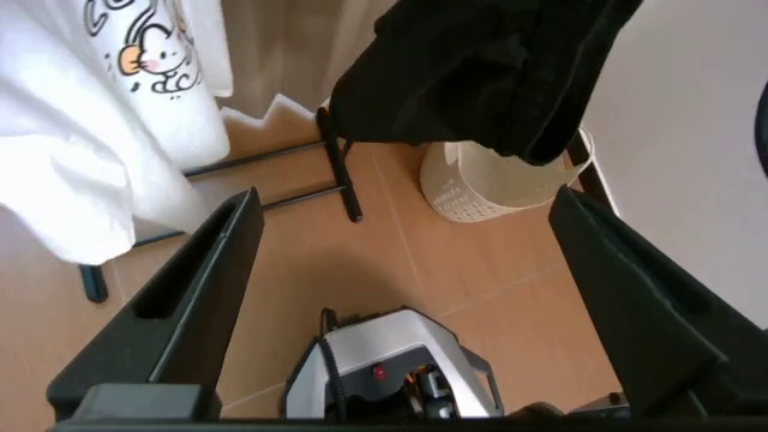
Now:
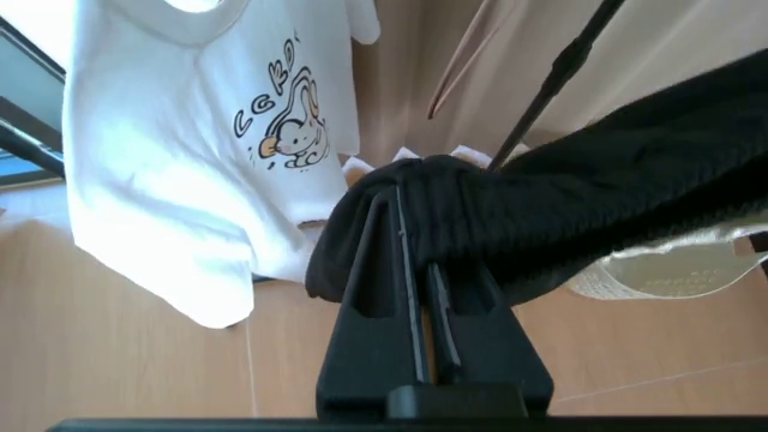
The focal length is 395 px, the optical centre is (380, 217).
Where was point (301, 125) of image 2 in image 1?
[168, 35]
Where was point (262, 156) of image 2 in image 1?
[122, 72]
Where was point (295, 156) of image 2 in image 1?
[164, 77]
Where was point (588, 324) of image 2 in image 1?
[462, 246]
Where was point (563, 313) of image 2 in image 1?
[441, 240]
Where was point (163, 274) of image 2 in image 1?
[21, 178]
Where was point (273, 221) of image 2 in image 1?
[148, 142]
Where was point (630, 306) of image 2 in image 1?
[494, 226]
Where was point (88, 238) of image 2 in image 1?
out of view
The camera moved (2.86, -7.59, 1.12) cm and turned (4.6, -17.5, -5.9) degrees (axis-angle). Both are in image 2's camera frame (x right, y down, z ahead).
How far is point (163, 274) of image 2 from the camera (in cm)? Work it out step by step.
Match in image 1: (21, 178)
Lens distortion: small
With the camera's turn undone = (21, 178) rotated by (-4.6, 17.5, 5.9) degrees = (202, 190)
Parallax in y = 190 - 274 = -84 px
Pixels from centre = 190 - 217 = -27 px
Depth = (focal length · move down - pixels from centre · move ahead) / parallax = (395 · (-7.59) - (-27) · 1.12) / (-84) = (-2998.05 - (-30.24)) / (-84) = -2967.81 / (-84) = 35.3 cm
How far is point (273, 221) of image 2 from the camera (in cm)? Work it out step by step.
Match in image 1: (148, 142)
Lens distortion: small
With the camera's turn undone = (148, 142) rotated by (-4.6, 17.5, 5.9) degrees = (297, 166)
Parallax in y = 166 - 221 = -55 px
Pixels from centre = 166 - 217 = -51 px
Depth = (focal length · move down - pixels from centre · move ahead) / parallax = (395 · (-7.59) - (-51) · 1.12) / (-55) = (-2998.05 - (-57.12)) / (-55) = -2940.93 / (-55) = 53.5 cm
